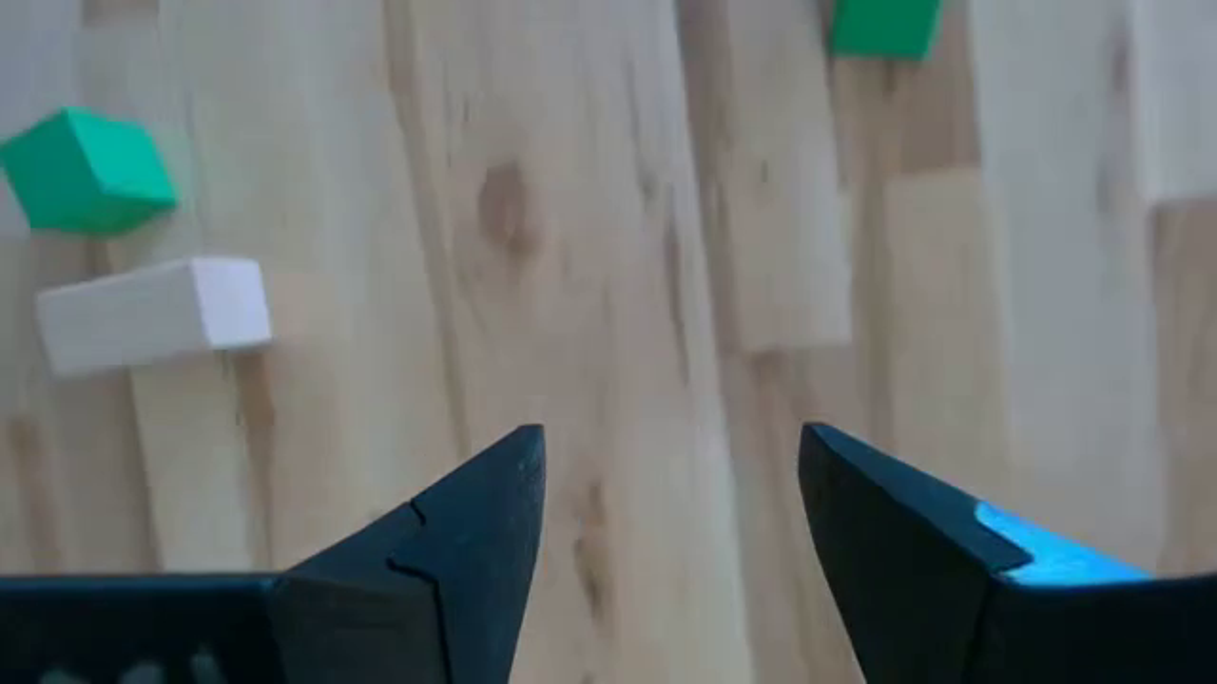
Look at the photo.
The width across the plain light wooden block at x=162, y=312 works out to 30 mm.
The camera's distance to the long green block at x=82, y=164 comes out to 195 mm.
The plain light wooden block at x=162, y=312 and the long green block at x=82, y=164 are 54 mm apart.
